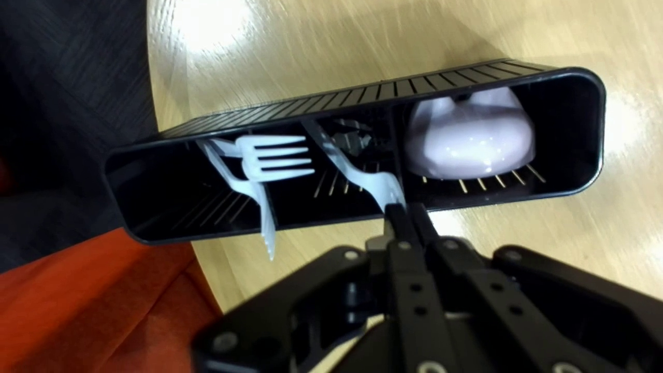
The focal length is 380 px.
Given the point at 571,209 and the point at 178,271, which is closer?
the point at 571,209

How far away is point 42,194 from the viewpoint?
1014 mm

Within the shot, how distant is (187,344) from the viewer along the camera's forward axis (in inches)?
22.90

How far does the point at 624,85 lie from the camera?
269 mm

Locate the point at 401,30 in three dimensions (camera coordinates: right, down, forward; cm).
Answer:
(4.8, -11.3, 27.2)

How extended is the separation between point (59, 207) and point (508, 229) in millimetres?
1133

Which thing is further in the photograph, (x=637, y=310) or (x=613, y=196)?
(x=613, y=196)

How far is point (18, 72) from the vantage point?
88.4 centimetres

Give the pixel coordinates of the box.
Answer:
(357, 96)

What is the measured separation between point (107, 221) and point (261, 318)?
110.8 centimetres

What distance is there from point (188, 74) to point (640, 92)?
1.089ft

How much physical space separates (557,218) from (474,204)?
0.151 meters

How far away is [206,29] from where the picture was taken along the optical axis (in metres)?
0.283

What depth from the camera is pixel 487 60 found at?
27.1cm

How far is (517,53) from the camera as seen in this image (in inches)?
10.62

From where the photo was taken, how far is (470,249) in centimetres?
12.7

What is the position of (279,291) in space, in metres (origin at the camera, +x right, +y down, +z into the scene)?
(-0.015, 0.028, 0.103)

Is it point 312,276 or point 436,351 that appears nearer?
point 436,351
